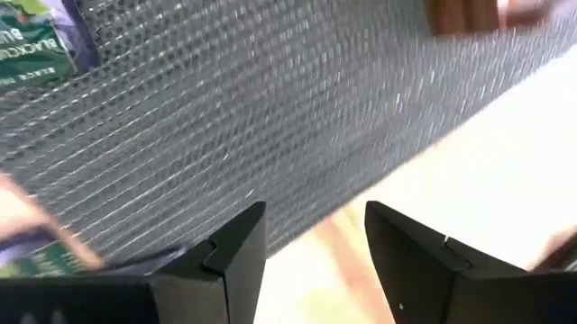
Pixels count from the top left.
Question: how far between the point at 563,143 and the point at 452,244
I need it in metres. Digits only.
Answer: 0.344

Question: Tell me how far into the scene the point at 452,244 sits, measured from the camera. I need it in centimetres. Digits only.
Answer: 7.0

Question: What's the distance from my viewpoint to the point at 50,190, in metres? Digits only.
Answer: 0.150

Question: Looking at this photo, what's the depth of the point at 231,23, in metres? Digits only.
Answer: 0.155

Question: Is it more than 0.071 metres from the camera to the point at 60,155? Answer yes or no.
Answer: yes

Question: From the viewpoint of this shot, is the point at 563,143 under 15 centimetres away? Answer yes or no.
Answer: no

